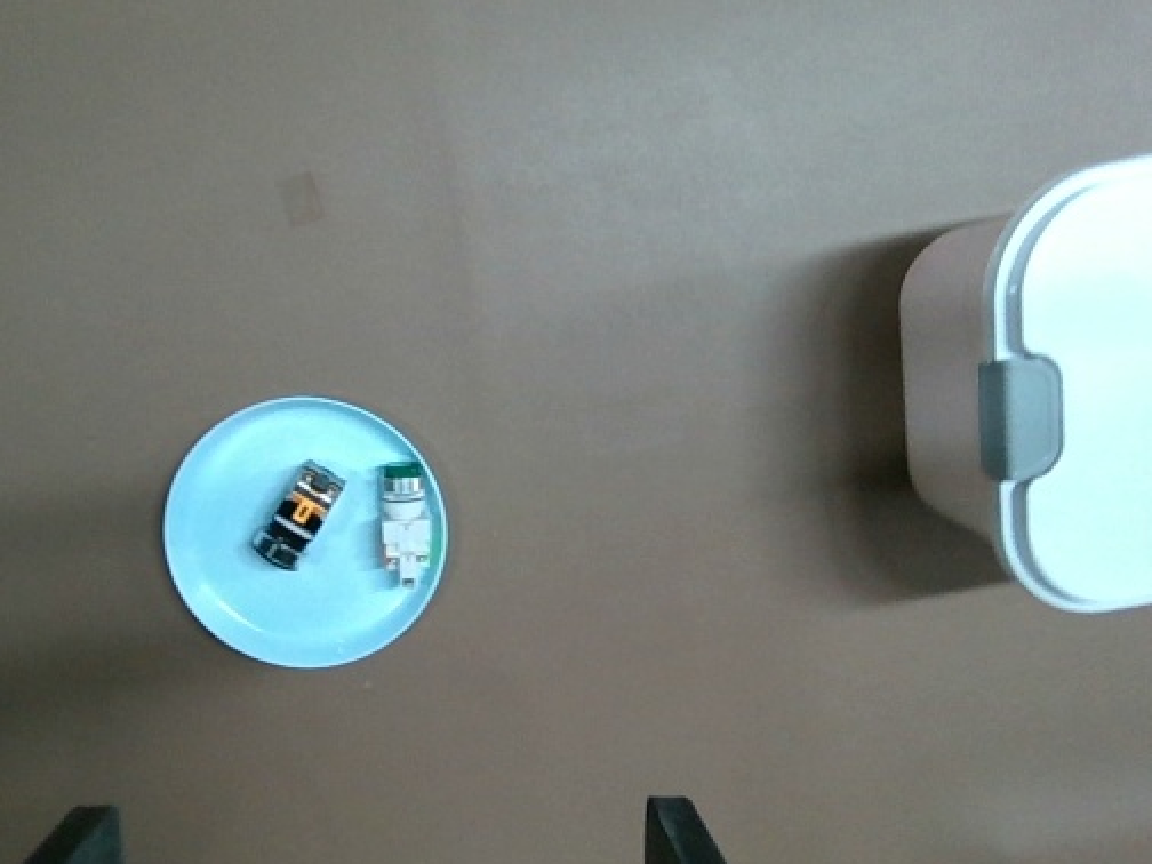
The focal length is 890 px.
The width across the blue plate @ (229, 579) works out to 18.9 cm.
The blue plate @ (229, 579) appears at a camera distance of 60.3 cm.
